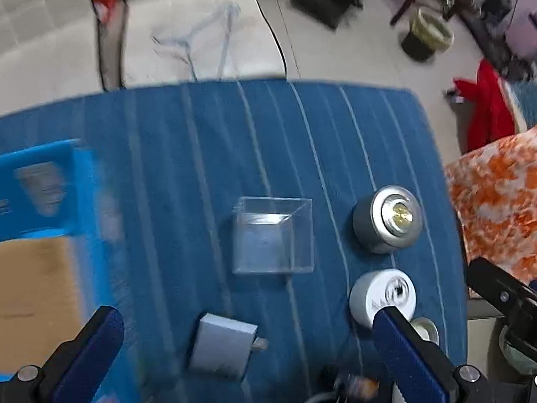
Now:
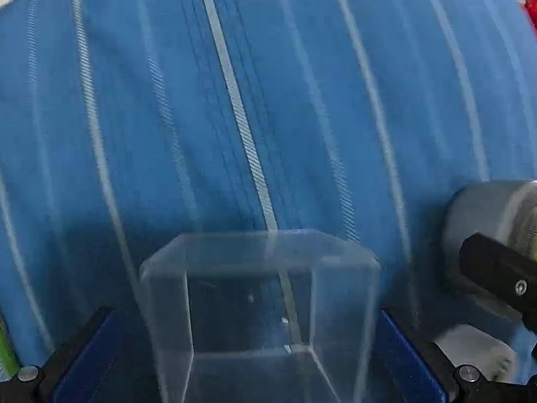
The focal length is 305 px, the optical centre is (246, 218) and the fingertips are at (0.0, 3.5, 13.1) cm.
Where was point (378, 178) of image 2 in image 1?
[319, 196]
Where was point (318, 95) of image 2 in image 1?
[292, 158]
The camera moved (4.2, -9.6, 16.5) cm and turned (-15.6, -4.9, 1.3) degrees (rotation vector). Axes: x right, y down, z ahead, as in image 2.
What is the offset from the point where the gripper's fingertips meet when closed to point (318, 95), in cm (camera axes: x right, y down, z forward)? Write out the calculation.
Match in image 1: (292, 158)
Lens distortion: too large to triangulate
Depth by eye ≈ 12.5 cm
Right of the camera ≈ 3.2 cm
Down from the camera ≈ -5.5 cm
From the fingertips = (right, down, depth) - fingertips = (3.2, -5.5, 12.5) - (0.0, 3.5, 13.1) = (3.2, -9.0, -0.6) cm
If I closed now, would that point be between the fingertips? no
